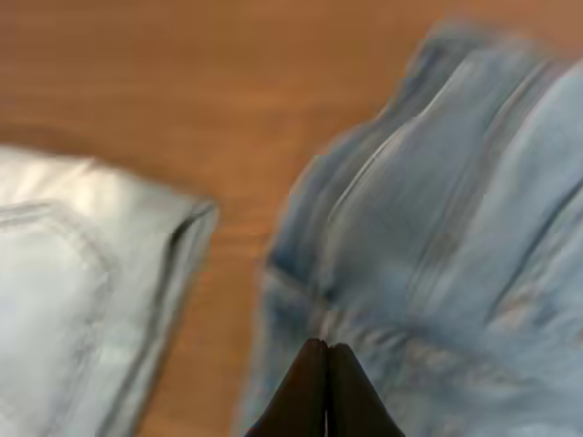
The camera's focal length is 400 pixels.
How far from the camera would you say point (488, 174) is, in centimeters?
20.3 centimeters.
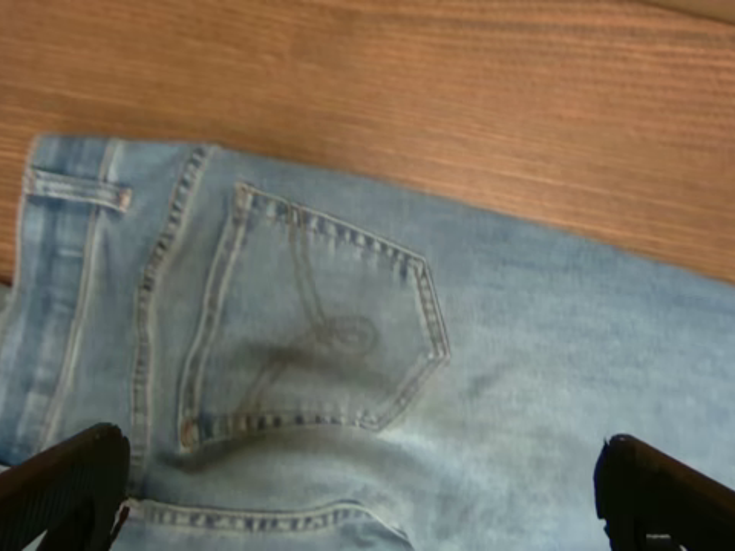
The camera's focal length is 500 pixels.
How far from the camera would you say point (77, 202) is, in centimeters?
26.1 centimeters.
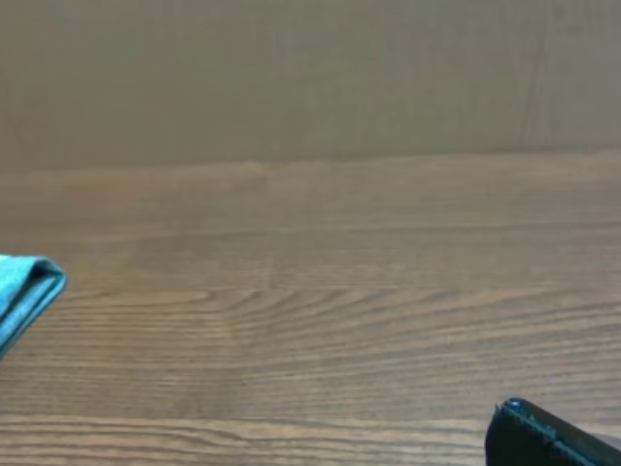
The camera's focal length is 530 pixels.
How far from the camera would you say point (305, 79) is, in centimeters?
57.2 centimeters.
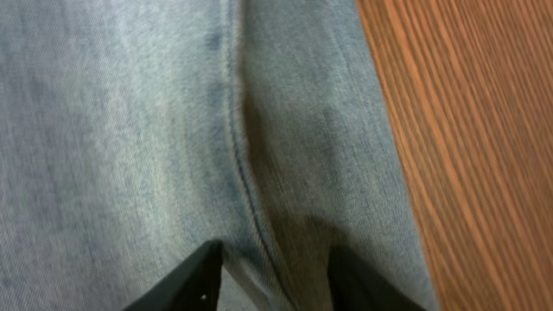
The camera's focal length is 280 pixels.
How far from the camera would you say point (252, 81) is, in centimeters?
12.2 centimeters.
